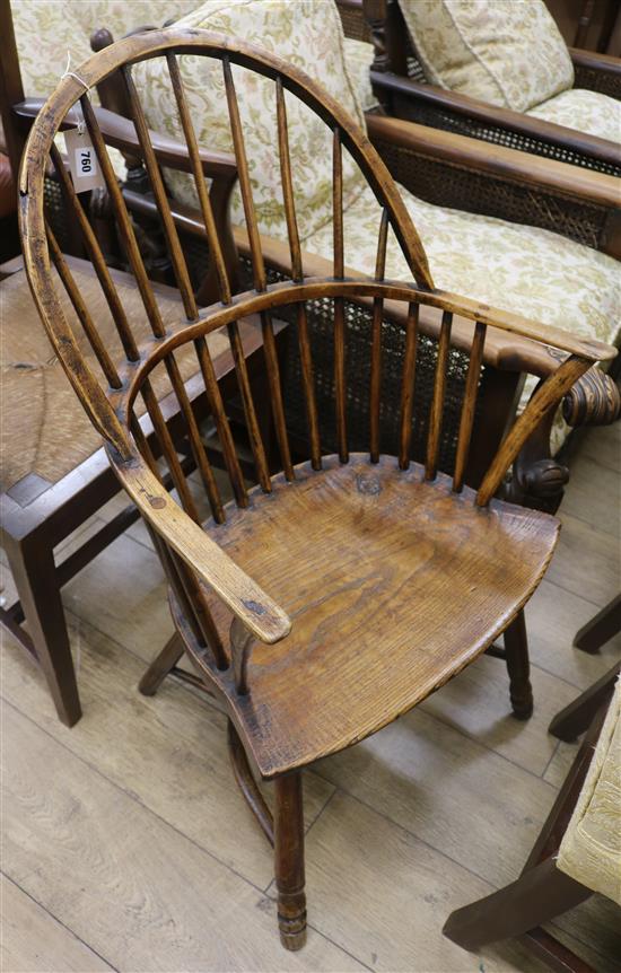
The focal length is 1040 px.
Q: How far does the white paper tag located at <82, 161> extend at its longest?
A: 0.07 m.
Q: Work out whether the white paper tag located at <82, 161> or the wooden spindle located at <339, 299> is the more distant one.
A: The wooden spindle.
Q: depth of the wooden chair seat located at <368, 599>
A: 1.22 m.
